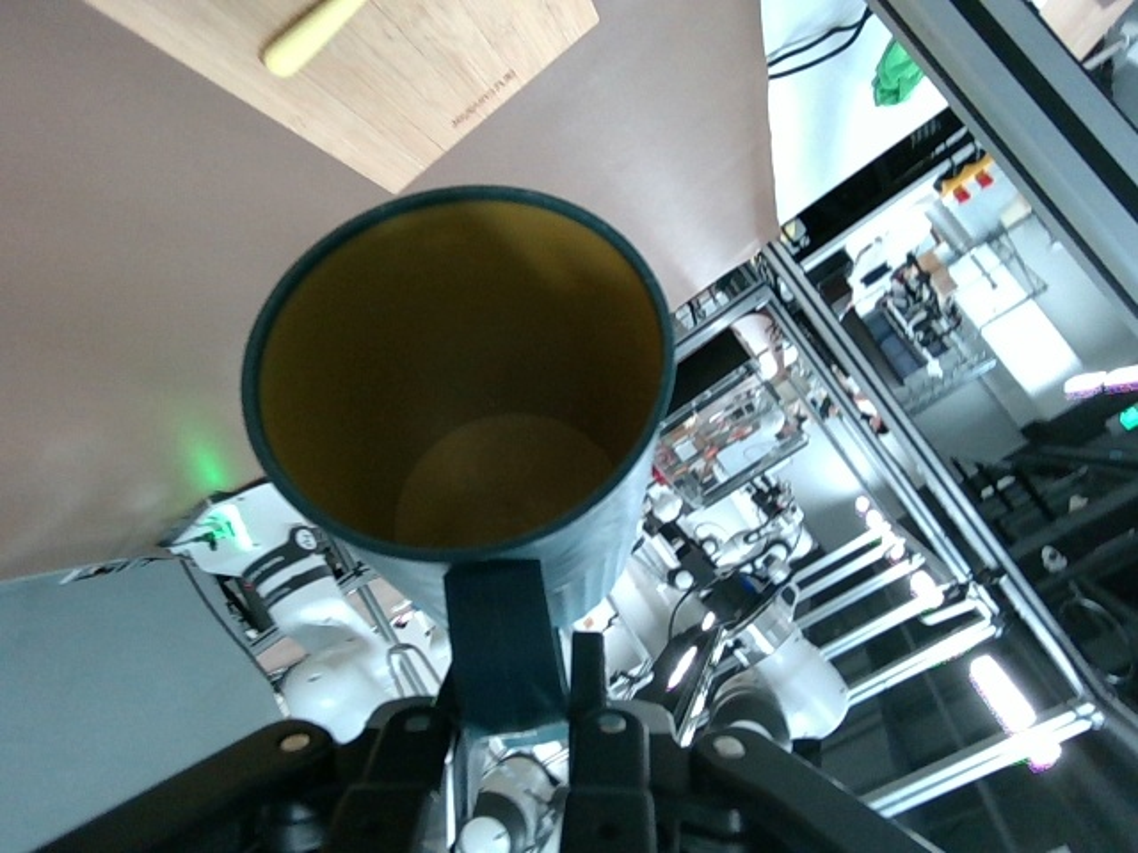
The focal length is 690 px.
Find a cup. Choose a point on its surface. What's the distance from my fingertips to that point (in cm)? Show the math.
Where the fingertips would meet: at (531, 694), depth ≈ 16.4 cm
Cup: at (464, 374), depth ≈ 19.8 cm
Forward = object depth − fingertip depth = 19.8 − 16.4 = 3.4 cm
Right of the fingertips ≈ -2.1 cm
Down from the fingertips ≈ -7.9 cm
Straight-line distance = √(forward² + right² + down²) = √(3.4² + (-2.1)² + (-7.9)²) = 8.9 cm
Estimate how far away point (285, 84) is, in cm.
46.8
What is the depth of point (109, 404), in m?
0.70
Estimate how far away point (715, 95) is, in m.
0.84
